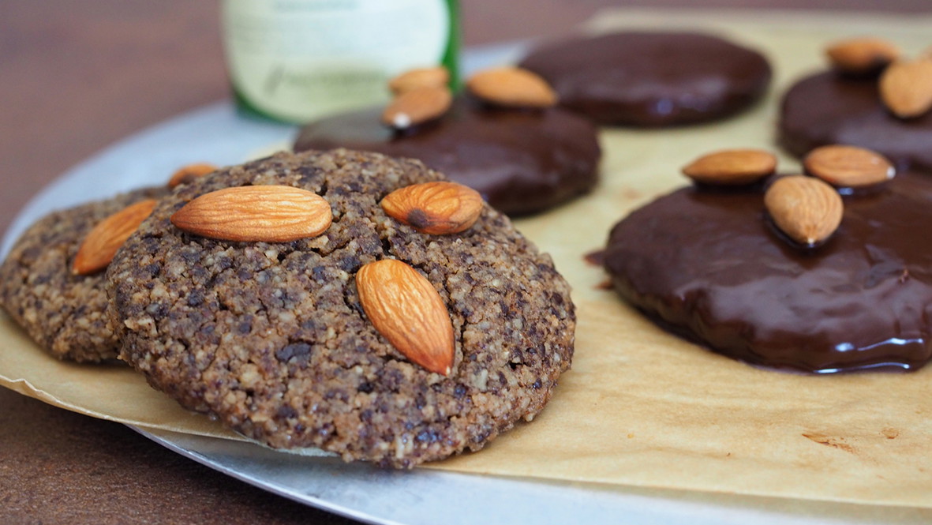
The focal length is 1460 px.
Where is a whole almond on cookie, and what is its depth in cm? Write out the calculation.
Pixel: (256, 214)
Edges: (171, 215), (332, 214)
Span in pixels = sqrt((332 - 171)^2 + (215 - 214)^2) = 161 px
Actual span: about 2.5 cm
Depth = focal length * actual span / span in pixels = 1460 * 2.5 / 161 = 22.7 cm
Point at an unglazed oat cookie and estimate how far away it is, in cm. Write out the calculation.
Pixel: (320, 325)
Edges: (111, 292), (570, 348)
Span in pixels = sqrt((570 - 111)^2 + (348 - 292)^2) = 462 px
Actual span: about 6.9 cm
Depth = focal length * actual span / span in pixels = 1460 * 6.9 / 462 = 21.8 cm
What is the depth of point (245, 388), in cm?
20.8
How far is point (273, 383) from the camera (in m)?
0.21
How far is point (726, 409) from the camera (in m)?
0.23
